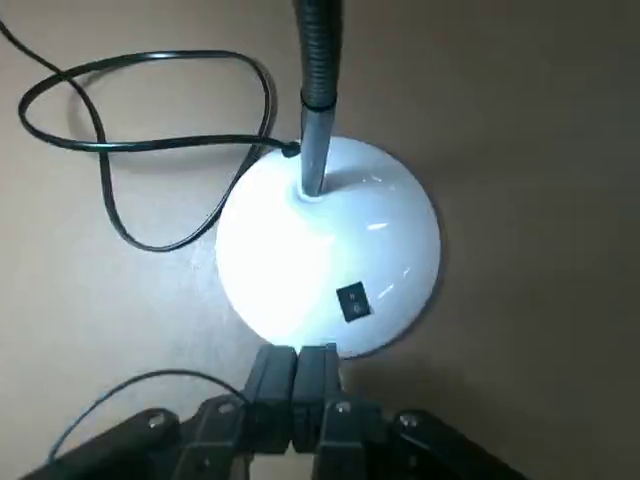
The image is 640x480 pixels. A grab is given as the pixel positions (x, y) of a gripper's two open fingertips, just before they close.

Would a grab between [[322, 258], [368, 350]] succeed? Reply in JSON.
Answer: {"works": true}

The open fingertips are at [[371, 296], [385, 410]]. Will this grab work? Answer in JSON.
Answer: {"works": false, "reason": "finger_hits_object"}

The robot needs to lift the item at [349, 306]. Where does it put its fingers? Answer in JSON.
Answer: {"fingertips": [[323, 310], [384, 289]]}

